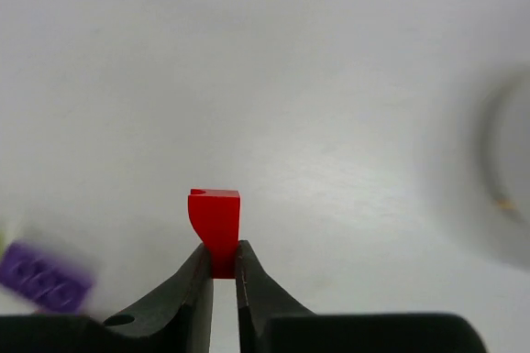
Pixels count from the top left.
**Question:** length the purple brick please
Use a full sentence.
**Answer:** The longest measurement of the purple brick is around 0.061m.

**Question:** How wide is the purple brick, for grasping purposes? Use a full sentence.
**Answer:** A grasp on the purple brick requires a jaw opening of about 0.032m.

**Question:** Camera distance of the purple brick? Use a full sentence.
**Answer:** The z-distance from the camera to the purple brick is 0.237m.

